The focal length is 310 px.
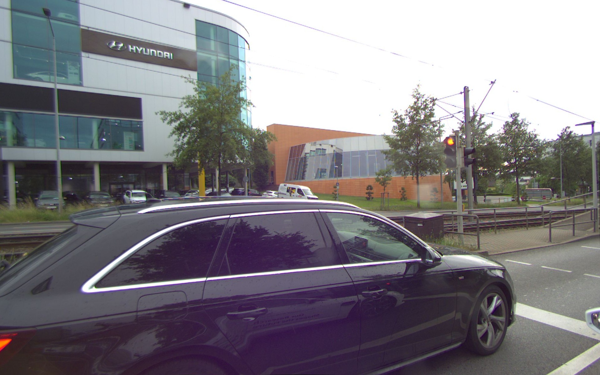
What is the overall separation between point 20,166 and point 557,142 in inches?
3292

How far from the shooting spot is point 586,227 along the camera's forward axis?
40.5 ft

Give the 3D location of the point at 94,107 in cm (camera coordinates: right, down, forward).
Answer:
(-1941, -737, 2875)

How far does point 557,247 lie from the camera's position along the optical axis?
8411 millimetres

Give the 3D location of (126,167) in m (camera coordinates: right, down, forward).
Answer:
(-26.41, -3.20, 46.10)

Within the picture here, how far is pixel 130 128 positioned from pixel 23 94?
27.0 feet

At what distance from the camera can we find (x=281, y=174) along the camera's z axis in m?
64.1

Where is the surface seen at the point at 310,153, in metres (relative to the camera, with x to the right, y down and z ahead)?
(1.60, -6.72, 59.83)

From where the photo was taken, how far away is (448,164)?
830 cm

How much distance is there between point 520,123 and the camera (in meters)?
48.3

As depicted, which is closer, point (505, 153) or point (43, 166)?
point (43, 166)

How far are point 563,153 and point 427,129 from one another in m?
39.7

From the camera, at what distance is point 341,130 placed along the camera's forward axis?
7464cm

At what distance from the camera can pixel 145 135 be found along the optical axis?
3121 cm

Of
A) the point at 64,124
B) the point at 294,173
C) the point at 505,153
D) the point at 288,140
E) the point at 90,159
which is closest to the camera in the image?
the point at 64,124

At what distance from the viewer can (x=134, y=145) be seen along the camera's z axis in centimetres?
3074

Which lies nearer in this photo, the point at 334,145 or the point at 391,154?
the point at 391,154

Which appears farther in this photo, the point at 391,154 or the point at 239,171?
the point at 239,171

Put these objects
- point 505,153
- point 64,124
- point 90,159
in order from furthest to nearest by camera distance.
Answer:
point 505,153 > point 90,159 > point 64,124

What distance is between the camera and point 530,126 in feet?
156

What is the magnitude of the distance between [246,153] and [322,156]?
40638 millimetres

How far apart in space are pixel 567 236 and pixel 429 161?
26.2 meters

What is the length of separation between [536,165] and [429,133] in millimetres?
21662
